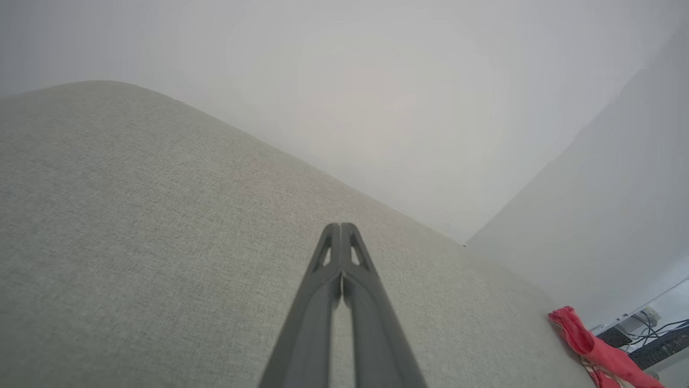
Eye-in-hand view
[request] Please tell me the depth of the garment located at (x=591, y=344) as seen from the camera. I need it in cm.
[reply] About 37.6 cm from the camera.
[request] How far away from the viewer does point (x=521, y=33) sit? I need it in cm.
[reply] About 52.2 cm.
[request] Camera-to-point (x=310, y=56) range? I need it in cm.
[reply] Roughly 55.5 cm from the viewpoint.
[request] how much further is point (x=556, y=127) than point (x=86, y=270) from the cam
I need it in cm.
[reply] 47.1 cm behind.
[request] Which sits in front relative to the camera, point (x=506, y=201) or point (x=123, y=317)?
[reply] Should be point (x=123, y=317).
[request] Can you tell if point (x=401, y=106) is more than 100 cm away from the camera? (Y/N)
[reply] N
